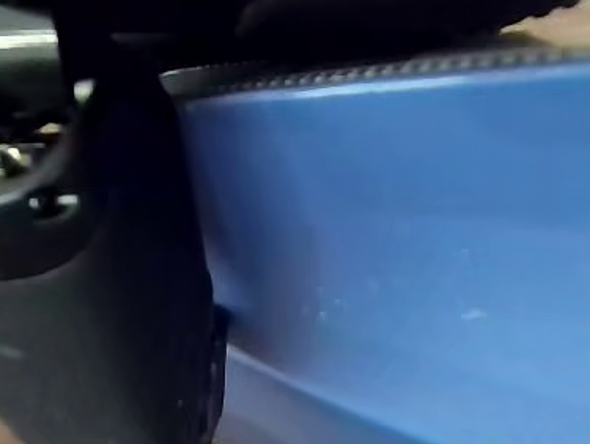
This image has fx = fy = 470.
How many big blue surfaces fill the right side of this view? One.
At what distance from the camera does the point at column 504, row 421 appear? Give it in centimeters. Leave out the unit. 7.8
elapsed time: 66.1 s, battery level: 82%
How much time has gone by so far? So far, 66.1 seconds have gone by.
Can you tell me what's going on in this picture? It's a blurry close-up of a large, shiny blue object with a dark ridged strip along its top edge, next to black gripper parts on the left.
How much distance separates the camera from the point at column 427, row 317? Give it in centimeters. Leave out the unit. 7.3
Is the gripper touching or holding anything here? It seems to be against a smooth blue object.
